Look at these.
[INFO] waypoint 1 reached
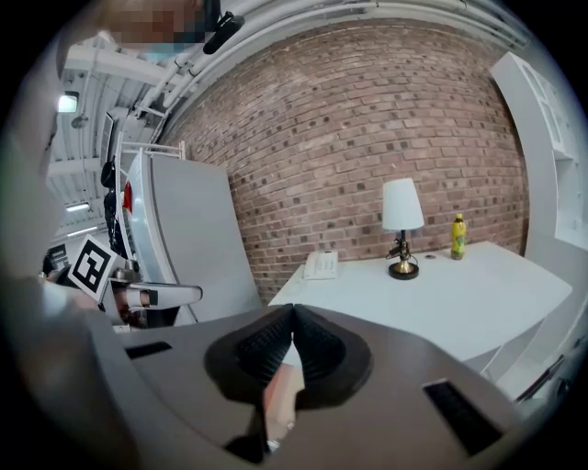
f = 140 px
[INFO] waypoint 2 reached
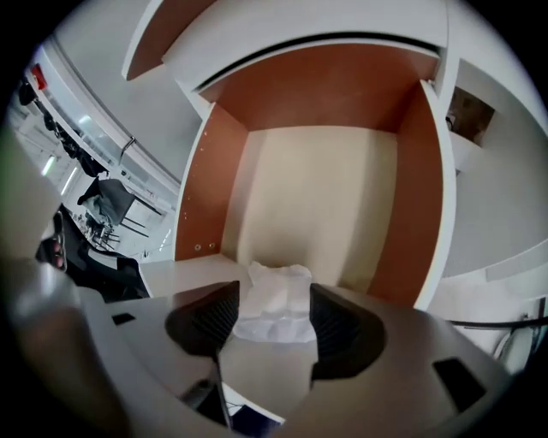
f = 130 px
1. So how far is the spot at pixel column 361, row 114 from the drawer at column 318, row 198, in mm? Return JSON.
{"estimate_mm": 136}
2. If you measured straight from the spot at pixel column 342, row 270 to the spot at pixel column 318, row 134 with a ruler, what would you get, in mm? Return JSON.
{"estimate_mm": 211}
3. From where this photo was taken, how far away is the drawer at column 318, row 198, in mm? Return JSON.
{"estimate_mm": 181}
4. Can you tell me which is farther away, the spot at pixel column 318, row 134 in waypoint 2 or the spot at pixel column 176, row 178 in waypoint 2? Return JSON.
{"estimate": "spot at pixel column 176, row 178 in waypoint 2"}
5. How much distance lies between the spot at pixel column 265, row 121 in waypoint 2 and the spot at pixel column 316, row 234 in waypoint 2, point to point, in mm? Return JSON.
{"estimate_mm": 217}
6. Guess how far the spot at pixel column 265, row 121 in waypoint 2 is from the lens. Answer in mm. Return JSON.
{"estimate_mm": 202}
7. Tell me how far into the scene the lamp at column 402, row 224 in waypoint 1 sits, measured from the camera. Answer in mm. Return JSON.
{"estimate_mm": 417}
